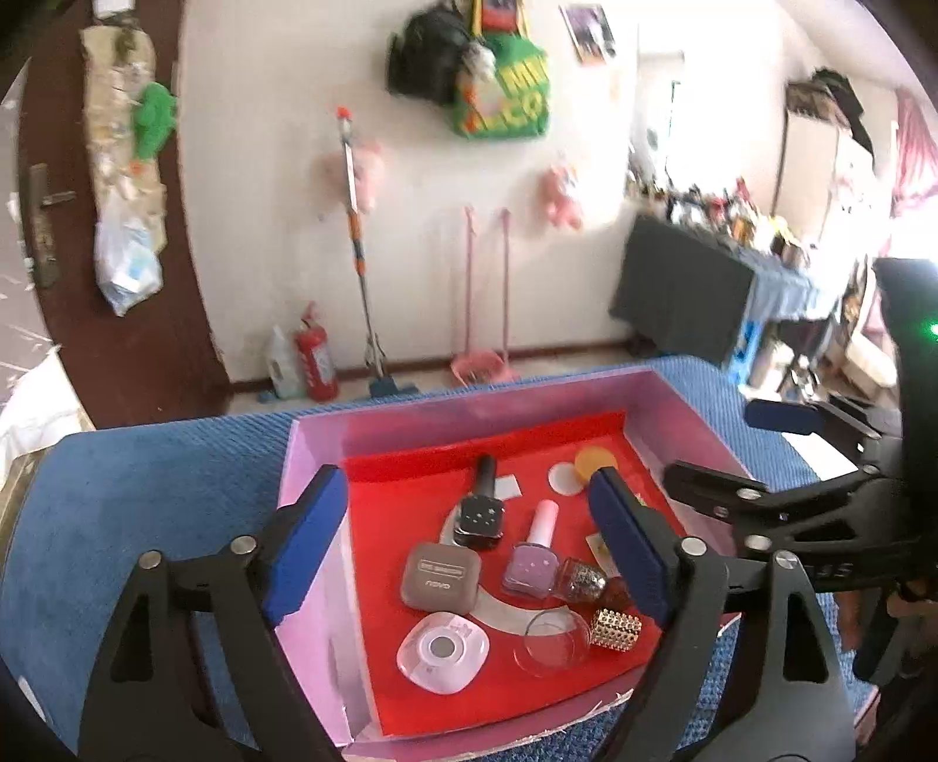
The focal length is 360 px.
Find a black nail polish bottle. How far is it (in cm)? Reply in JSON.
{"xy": [482, 516], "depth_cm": 23.6}
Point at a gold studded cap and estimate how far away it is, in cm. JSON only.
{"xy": [616, 629], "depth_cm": 16.2}
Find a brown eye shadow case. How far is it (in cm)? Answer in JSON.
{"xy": [441, 575], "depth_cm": 20.1}
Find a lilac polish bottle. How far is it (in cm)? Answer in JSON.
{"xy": [532, 566], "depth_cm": 20.5}
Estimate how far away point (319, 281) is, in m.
1.227
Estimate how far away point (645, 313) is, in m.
1.421
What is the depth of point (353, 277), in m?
1.253
